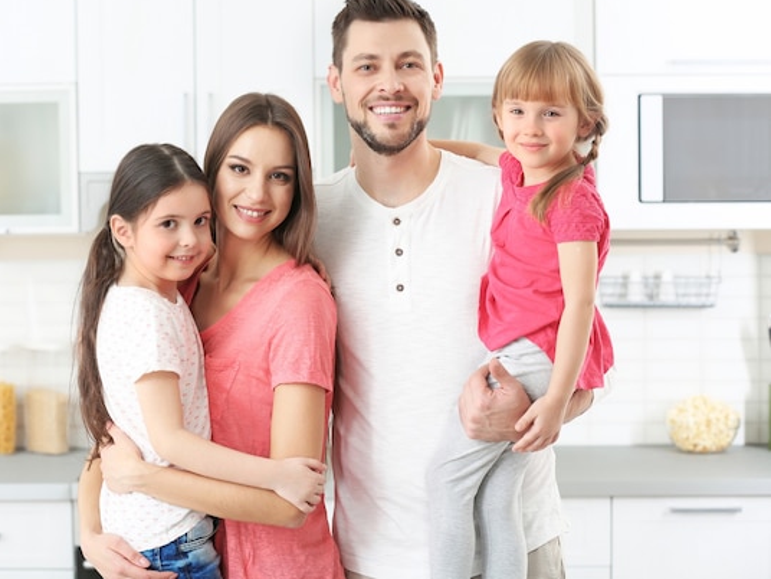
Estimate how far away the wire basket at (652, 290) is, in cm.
347.1
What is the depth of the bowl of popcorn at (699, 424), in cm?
332.0
